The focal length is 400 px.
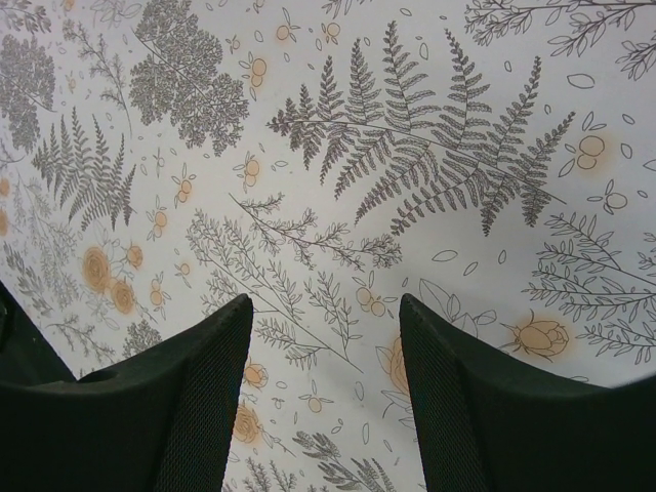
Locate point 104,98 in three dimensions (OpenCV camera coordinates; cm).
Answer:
(-17.9, -12.1, 31.8)

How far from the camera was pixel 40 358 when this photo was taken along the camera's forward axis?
40.7cm

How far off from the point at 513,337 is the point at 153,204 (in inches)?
10.05

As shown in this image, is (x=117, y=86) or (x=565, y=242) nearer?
(x=565, y=242)

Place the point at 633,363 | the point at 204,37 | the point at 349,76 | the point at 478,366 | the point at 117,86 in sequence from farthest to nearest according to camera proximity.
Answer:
the point at 117,86 → the point at 204,37 → the point at 349,76 → the point at 633,363 → the point at 478,366

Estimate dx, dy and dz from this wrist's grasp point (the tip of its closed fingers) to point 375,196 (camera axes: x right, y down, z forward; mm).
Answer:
(26, -48, 62)

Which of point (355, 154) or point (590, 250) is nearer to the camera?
point (590, 250)

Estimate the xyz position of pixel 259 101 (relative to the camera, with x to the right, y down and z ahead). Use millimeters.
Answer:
(-41, -90, 243)

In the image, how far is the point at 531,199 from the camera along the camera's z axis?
175mm

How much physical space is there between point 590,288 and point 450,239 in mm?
62

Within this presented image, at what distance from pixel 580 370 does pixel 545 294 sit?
0.035m

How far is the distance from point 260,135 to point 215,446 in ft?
0.612

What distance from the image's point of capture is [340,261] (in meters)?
0.225

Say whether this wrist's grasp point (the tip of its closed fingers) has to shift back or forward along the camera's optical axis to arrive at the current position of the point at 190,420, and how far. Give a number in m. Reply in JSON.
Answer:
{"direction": "back", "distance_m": 0.066}

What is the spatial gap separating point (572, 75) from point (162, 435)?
19.1 centimetres

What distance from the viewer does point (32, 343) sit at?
0.413 metres

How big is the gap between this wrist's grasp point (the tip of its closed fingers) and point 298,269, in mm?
91

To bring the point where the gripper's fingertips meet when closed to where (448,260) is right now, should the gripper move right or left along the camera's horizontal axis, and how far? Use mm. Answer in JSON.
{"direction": "right", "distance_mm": 60}

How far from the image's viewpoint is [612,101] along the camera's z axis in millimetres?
158

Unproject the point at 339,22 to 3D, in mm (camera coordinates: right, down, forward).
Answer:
(6, -121, 212)

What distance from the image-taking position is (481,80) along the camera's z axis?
0.593 ft

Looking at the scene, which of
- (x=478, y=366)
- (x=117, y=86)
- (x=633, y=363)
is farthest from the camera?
(x=117, y=86)

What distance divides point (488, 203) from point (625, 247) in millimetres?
56

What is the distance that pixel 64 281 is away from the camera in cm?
37.2

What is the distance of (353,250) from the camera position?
22.0cm

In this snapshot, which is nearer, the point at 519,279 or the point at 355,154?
the point at 519,279

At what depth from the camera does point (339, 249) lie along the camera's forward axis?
0.736ft
